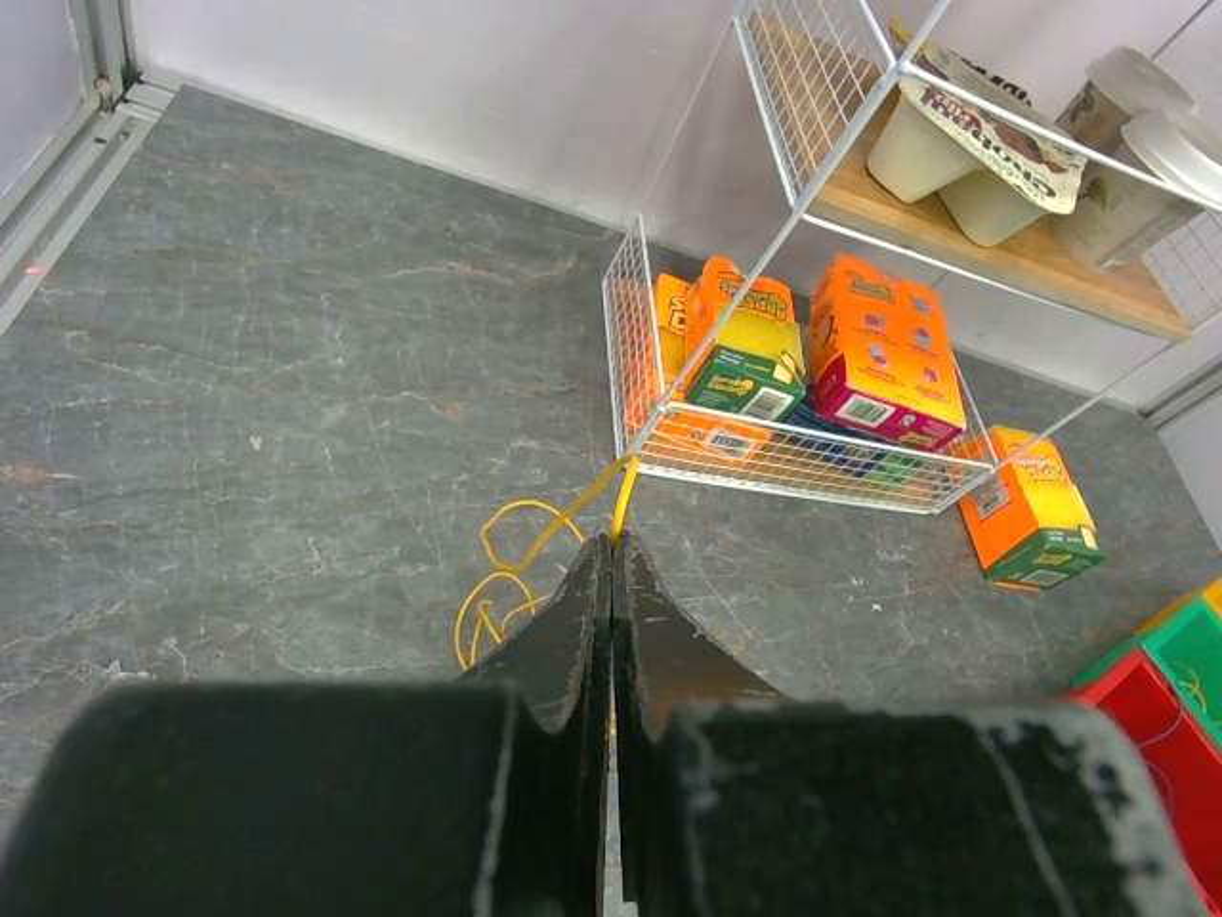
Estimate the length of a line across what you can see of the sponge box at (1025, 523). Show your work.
Physical size ~ 9.8 cm
Edges: (975, 549), (1081, 496)
Apparent size = sqrt((1081 - 975)**2 + (549 - 496)**2) = 119 px
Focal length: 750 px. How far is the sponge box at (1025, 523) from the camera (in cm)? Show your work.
Depth = focal length * physical size / apparent size = 750 * 9.8 / 119 = 61.8 cm
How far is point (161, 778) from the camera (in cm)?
3.1
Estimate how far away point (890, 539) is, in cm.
62.0
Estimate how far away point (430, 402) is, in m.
0.520
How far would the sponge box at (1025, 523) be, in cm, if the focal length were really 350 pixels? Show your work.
Depth = focal length * physical size / apparent size = 350 * 9.8 / 119 = 28.8 cm
